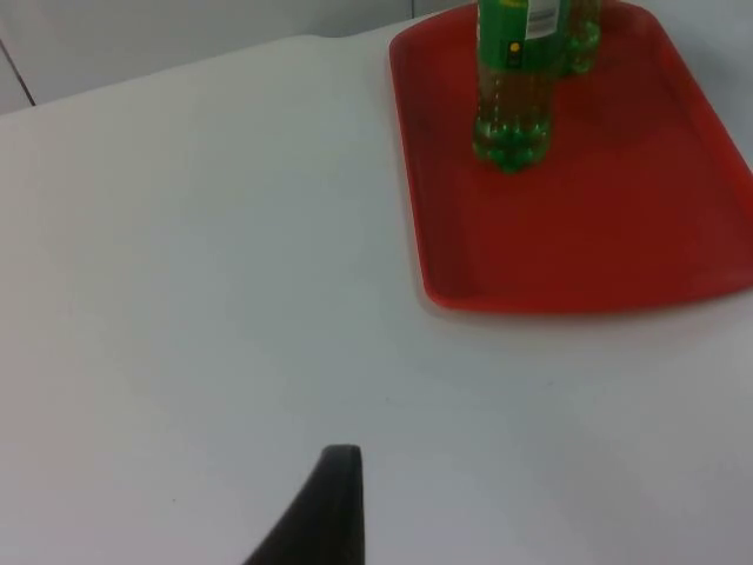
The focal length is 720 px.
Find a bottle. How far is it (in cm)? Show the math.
Location: (521, 32)
Opposite edges: (479, 84), (553, 87)
Apparent size = √((553 - 479)² + (87 - 84)²) = 74 px
True size ≈ 5.4 cm
Depth = focal length · true size / apparent size = 720 · 5.4 / 74 = 52.5 cm
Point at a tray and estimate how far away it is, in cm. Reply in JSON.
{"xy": [631, 218], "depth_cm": 54.1}
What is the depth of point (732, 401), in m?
0.44
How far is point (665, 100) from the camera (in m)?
0.63
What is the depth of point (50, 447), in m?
0.45
